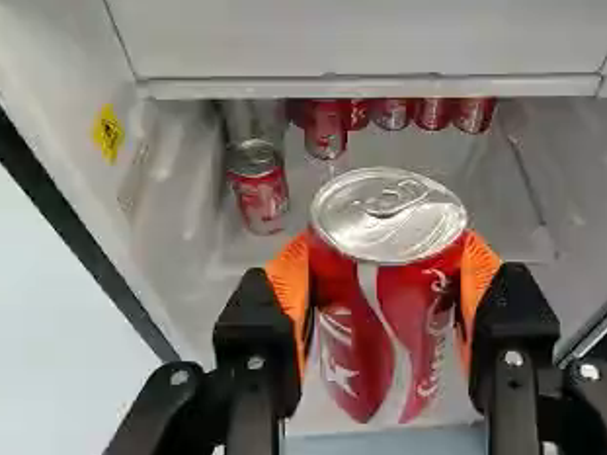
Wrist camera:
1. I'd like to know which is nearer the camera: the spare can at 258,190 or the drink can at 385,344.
The drink can
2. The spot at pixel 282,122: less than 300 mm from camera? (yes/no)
No
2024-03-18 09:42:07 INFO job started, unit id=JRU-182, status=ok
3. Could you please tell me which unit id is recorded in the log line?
The unit id recorded is JRU-182.
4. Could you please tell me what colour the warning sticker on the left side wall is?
The sticker is yellow with a black symbol.
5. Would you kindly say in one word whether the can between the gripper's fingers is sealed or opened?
Sealed
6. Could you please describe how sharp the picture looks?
Slightly soft and low-resolution
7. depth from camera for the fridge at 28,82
About 232 mm
